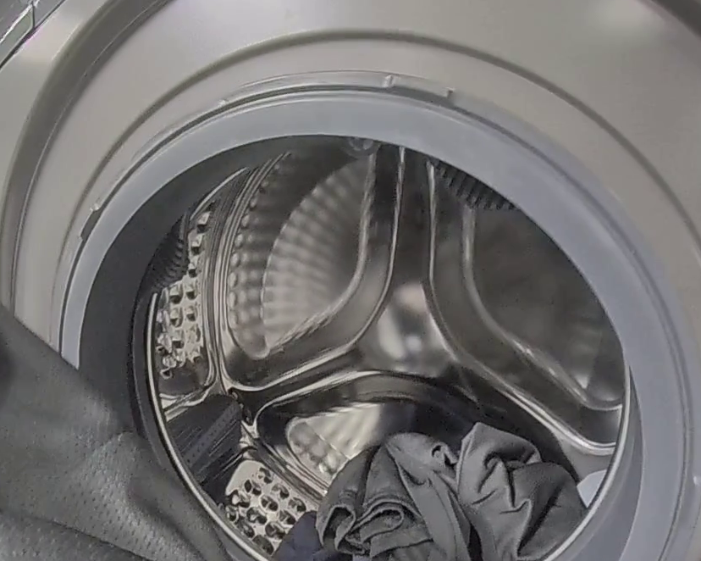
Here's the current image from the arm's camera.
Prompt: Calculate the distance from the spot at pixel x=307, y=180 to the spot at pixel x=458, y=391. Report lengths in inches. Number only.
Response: 11

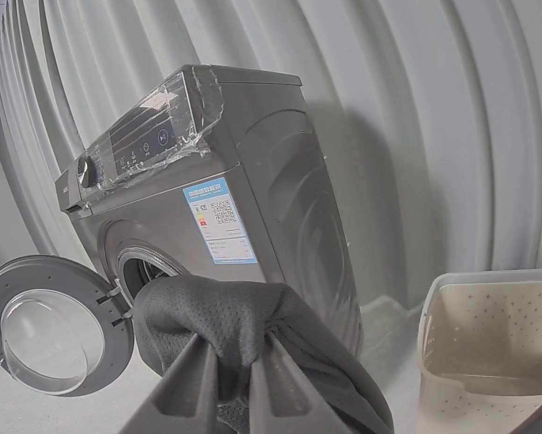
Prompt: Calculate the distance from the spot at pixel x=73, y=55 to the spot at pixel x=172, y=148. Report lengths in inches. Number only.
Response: 54

